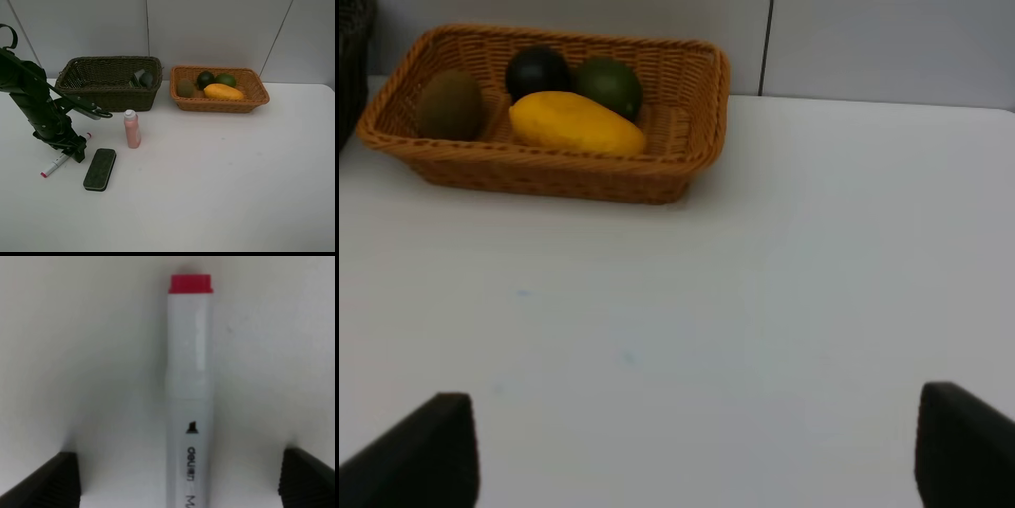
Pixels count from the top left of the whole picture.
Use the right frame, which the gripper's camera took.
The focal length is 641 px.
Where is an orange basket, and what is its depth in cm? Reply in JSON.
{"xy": [550, 176], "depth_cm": 53.4}
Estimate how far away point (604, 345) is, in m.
0.459
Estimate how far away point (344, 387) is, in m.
0.428
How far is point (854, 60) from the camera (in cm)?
66.0
